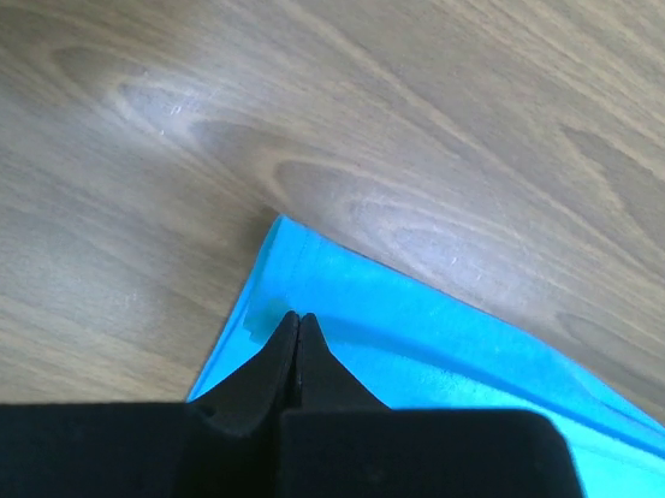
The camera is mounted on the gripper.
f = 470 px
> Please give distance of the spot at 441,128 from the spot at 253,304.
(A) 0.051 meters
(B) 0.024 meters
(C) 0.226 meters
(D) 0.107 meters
D
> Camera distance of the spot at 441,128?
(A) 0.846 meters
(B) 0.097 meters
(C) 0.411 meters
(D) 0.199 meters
D
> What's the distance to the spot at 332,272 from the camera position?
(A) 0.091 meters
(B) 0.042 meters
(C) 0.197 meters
C
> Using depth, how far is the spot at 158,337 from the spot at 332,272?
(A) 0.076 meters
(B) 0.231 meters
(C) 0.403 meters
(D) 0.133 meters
A
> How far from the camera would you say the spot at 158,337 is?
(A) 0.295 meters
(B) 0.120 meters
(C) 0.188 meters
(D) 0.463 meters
C
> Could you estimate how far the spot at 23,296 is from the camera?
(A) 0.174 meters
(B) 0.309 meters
A
